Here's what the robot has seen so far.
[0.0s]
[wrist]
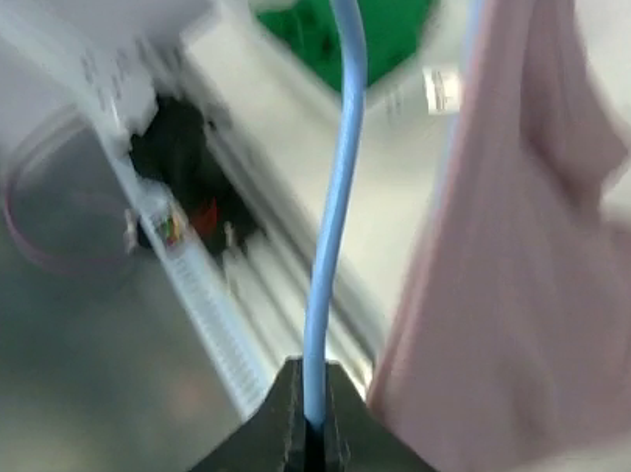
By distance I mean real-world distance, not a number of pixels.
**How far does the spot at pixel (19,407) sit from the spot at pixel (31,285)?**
roughly 16 cm

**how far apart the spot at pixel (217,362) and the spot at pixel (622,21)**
roughly 55 cm

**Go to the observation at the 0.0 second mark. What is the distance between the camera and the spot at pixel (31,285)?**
roughly 76 cm

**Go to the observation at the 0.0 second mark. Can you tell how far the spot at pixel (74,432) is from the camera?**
roughly 64 cm

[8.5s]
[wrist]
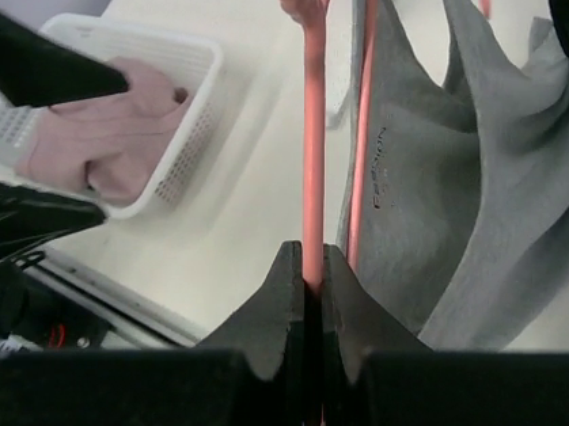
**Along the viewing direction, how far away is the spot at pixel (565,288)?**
roughly 53 cm

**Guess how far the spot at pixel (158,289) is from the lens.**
roughly 71 cm

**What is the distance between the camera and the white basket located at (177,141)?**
roughly 65 cm

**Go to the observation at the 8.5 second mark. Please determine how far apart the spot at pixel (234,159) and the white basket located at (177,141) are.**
roughly 11 cm

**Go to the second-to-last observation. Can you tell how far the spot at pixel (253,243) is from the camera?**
roughly 67 cm

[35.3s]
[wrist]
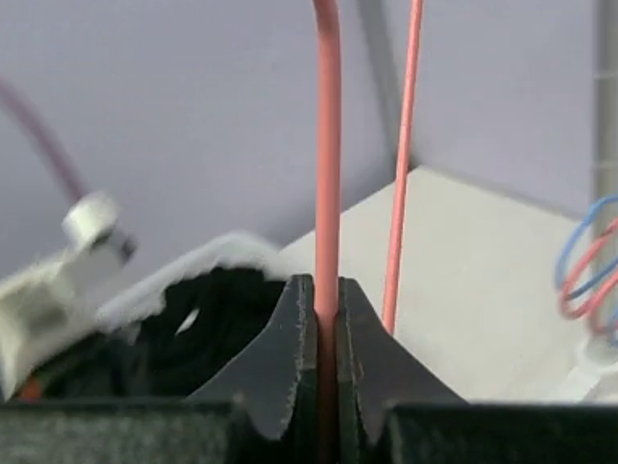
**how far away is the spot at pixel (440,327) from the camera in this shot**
roughly 77 cm

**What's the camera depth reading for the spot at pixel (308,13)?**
roughly 95 cm

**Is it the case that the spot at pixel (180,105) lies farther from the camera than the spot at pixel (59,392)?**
yes

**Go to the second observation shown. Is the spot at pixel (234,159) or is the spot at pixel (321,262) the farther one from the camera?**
the spot at pixel (234,159)

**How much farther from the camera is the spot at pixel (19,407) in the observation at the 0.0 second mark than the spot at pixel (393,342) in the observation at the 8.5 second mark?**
60 cm

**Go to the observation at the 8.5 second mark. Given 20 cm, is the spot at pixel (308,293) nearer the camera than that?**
yes

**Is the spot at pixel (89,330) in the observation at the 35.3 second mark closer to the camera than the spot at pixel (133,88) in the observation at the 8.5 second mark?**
yes

